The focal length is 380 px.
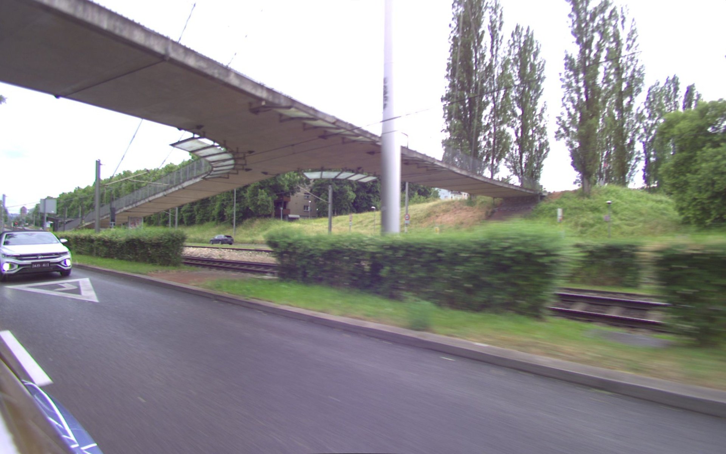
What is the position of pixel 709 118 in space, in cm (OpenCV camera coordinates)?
(2602, -767, 2788)

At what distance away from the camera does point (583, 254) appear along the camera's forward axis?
5.67 metres

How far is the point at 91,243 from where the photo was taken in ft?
70.5

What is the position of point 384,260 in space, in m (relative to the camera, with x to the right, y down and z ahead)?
(0.56, 0.71, 7.84)

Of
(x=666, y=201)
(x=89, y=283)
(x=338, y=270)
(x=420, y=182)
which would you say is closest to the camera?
(x=338, y=270)

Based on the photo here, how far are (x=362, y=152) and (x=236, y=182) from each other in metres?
11.6

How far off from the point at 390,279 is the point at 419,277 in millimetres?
713

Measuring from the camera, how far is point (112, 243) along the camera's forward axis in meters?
19.1

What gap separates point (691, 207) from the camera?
87.8 ft

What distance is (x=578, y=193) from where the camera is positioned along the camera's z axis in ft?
128

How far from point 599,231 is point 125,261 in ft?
109

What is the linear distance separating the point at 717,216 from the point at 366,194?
186 ft

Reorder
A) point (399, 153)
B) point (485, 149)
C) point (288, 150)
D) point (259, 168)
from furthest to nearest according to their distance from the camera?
point (485, 149), point (259, 168), point (288, 150), point (399, 153)

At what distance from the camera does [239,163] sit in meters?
20.3

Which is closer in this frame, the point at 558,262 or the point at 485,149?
the point at 558,262

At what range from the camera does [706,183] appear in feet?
83.2

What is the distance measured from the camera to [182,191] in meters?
28.3

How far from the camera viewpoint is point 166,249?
14.6 m

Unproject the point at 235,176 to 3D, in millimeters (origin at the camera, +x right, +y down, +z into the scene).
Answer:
(-7840, -3060, 24190)

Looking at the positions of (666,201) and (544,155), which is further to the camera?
(544,155)

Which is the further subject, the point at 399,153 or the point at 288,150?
the point at 288,150

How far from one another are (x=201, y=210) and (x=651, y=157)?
248 ft

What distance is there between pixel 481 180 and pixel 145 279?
24.7 metres
